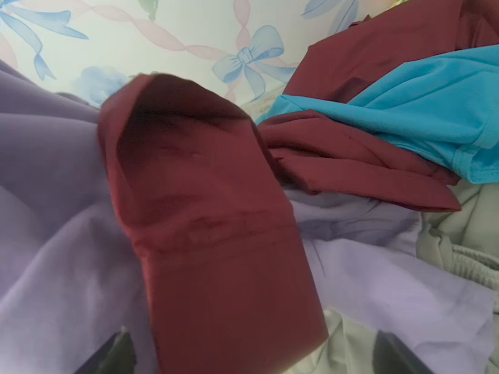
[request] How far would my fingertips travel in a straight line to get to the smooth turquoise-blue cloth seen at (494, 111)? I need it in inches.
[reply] 11.4 in.
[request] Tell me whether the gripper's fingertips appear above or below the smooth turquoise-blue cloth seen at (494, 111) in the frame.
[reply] Below.
